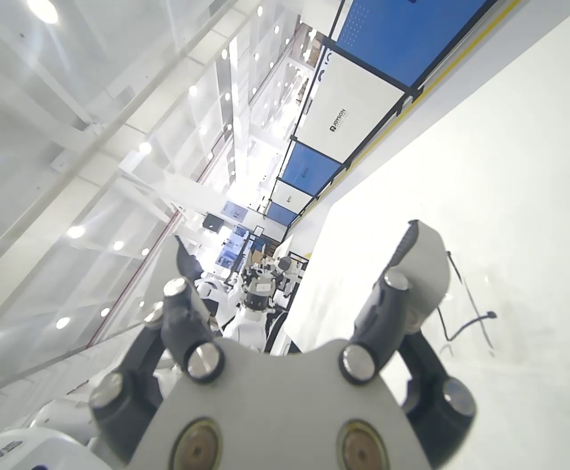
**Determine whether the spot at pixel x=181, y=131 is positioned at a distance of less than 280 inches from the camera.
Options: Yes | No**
Yes

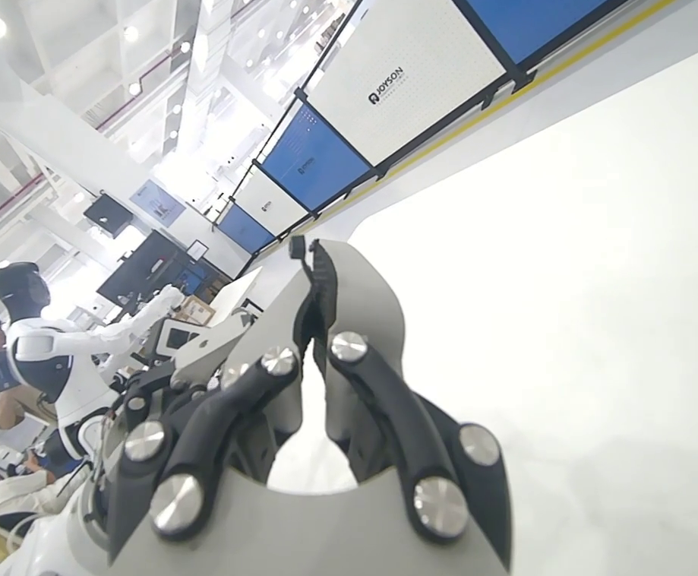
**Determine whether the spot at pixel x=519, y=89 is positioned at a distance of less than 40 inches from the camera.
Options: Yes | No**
No

